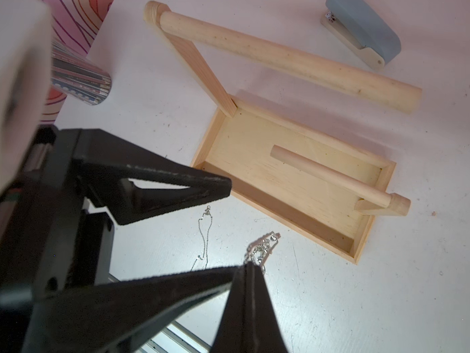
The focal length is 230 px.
the long dowel bar at x=363, y=84 maximum length - 228 mm
closer one (the wooden stand at x=325, y=195, the long dowel bar at x=363, y=84) - The long dowel bar
range the wooden stand at x=325, y=195 to the long dowel bar at x=363, y=84 - 253 mm
